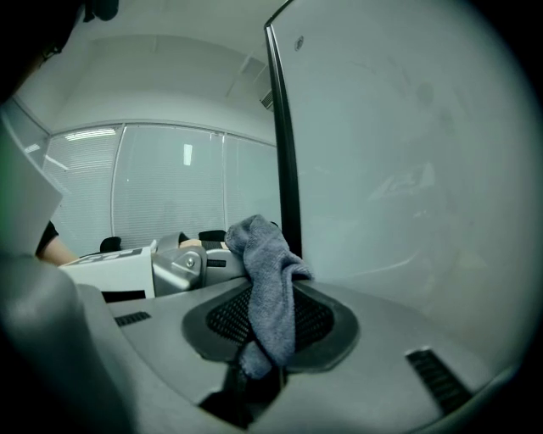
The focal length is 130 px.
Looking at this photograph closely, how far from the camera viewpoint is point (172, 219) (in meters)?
0.99

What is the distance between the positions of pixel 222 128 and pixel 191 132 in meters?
0.36

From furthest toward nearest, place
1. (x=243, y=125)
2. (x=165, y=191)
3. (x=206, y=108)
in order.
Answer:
(x=243, y=125), (x=206, y=108), (x=165, y=191)

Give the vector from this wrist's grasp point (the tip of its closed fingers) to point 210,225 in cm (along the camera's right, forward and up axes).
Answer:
(-60.3, 109.1, -5.1)

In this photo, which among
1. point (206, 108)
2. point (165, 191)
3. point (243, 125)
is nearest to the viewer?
point (165, 191)

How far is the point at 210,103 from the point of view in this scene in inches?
44.87

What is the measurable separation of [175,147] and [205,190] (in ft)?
1.80

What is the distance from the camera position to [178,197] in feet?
3.38

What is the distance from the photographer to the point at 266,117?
5.221ft

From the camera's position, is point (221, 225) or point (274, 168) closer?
point (221, 225)

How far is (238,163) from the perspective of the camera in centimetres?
138.7

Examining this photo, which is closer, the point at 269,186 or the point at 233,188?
the point at 233,188

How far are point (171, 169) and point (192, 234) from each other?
658 mm

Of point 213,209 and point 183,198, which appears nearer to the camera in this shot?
point 183,198

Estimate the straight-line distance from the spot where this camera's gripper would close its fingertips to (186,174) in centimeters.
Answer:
134.6

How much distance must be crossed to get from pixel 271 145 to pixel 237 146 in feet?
1.68

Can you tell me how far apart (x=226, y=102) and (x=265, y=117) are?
586 millimetres

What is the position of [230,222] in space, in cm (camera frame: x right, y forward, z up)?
(-44.2, 131.5, -7.4)

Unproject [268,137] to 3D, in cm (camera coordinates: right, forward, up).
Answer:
(-4.8, 161.2, 108.3)

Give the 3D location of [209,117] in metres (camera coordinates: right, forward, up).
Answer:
(-0.715, 1.153, 1.119)

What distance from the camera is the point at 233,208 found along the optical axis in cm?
134.3

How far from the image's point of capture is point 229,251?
0.345 ft

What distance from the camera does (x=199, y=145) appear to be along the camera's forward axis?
3.718ft

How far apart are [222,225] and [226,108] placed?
1427 millimetres

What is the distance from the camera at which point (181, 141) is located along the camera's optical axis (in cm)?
102.2
